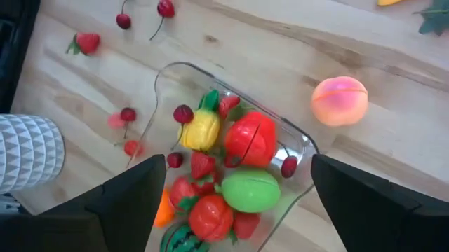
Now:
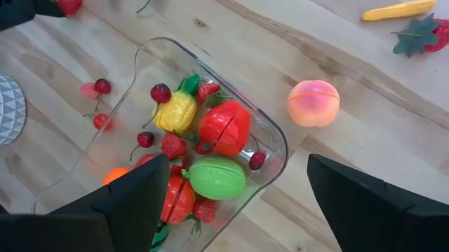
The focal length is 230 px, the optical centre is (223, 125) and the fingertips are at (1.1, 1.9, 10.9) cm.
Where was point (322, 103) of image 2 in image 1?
[348, 99]
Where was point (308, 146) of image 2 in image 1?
[340, 145]
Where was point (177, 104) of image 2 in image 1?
[200, 122]
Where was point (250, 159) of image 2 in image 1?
[282, 167]
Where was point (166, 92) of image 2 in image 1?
[188, 112]
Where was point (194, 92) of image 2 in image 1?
[215, 107]
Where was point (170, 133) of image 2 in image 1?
[197, 151]
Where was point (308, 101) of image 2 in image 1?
[333, 100]
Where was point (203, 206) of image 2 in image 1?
[242, 220]
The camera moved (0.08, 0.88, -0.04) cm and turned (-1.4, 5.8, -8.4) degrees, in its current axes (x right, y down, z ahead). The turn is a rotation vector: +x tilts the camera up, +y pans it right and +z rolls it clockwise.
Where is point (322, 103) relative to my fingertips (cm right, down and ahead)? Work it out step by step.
Same point in image 1: (348, 99)
Lens distortion: small
Corrected for the turn = (348, 99) rotated by (1.4, -5.8, 8.4) degrees = (322, 111)
Parallax in y = 111 - 103 = 8 px, too small to triangulate
Estimated depth ≈ 23.1 cm
Right of the camera = (x - centre x) · depth / focal length = (322 - 223) · 23.1 / 230 = 9.9 cm
Down from the camera = (y - centre y) · depth / focal length = (103 - 125) · 23.1 / 230 = -2.2 cm
From the fingertips = (right, down, depth) - fingertips = (9.9, -2.2, 23.1) - (1.1, 1.9, 10.9) = (8.8, -4.1, 12.2) cm
Between the fingers? no
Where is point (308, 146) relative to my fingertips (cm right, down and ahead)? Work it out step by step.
Same point in image 1: (340, 145)
Lens distortion: small
Corrected for the turn = (340, 145) rotated by (1.4, -5.8, 8.4) degrees = (308, 153)
Parallax in y = 153 - 146 = 7 px, too small to triangulate
Estimated depth ≈ 27.6 cm
Right of the camera = (x - centre x) · depth / focal length = (308 - 223) · 27.6 / 230 = 10.2 cm
Down from the camera = (y - centre y) · depth / focal length = (146 - 125) · 27.6 / 230 = 2.5 cm
From the fingertips = (right, down, depth) - fingertips = (10.2, 2.5, 27.6) - (1.1, 1.9, 10.9) = (9.1, 0.6, 16.7) cm
Between the fingers? no
